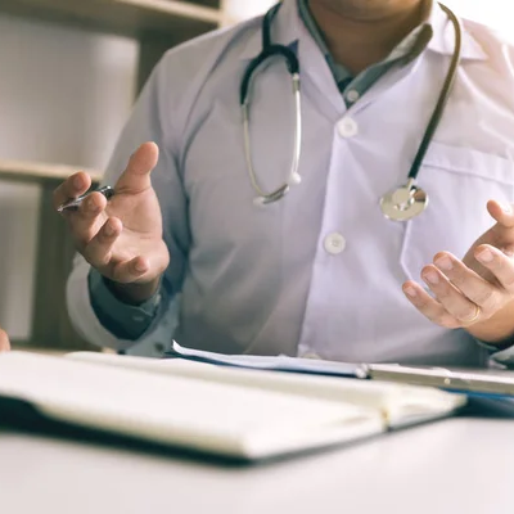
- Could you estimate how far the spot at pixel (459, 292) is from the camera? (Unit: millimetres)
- 1122 mm.
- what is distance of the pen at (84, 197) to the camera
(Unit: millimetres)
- 1158 mm.
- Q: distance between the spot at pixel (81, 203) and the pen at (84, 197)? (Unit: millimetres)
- 7 mm.
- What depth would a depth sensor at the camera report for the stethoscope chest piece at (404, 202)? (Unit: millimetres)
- 1383 mm.
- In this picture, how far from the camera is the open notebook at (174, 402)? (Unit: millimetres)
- 739 mm.
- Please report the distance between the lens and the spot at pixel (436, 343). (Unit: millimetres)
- 1384 mm.
